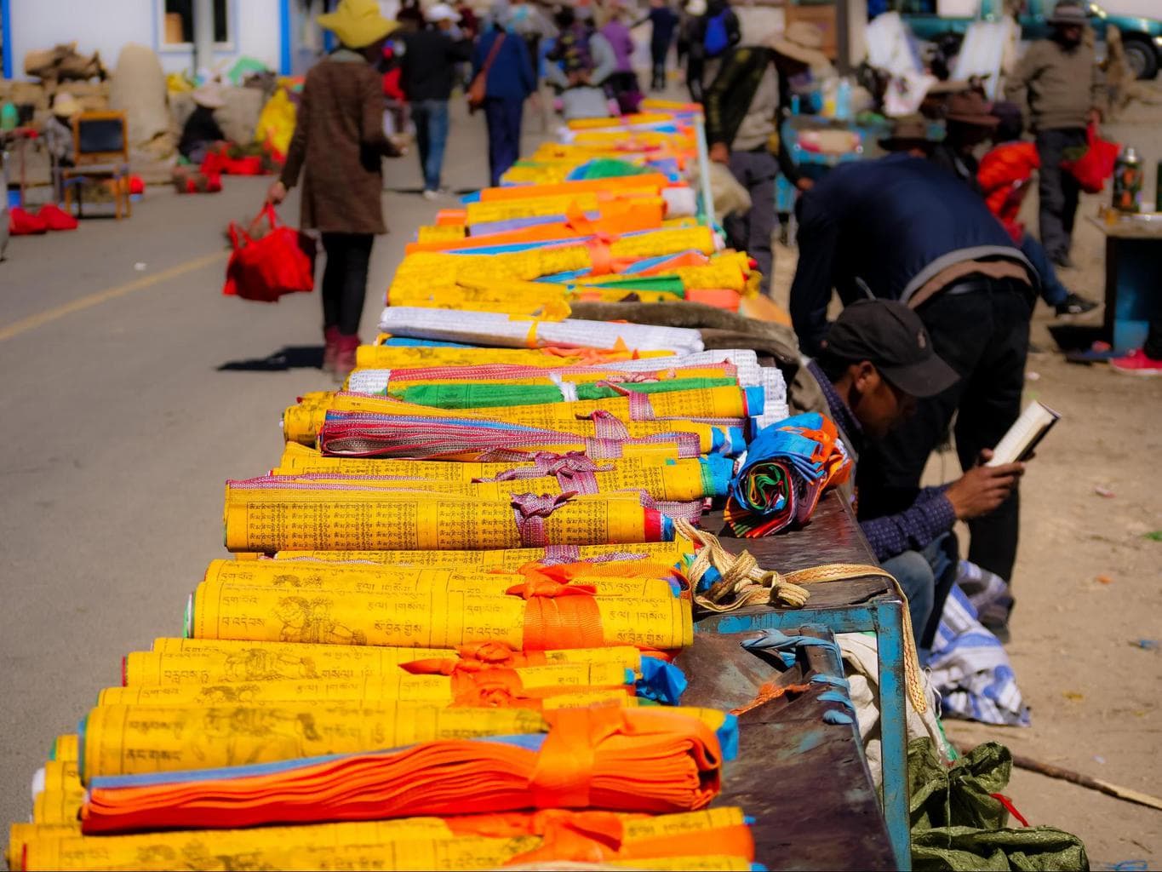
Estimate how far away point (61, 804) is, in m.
1.935
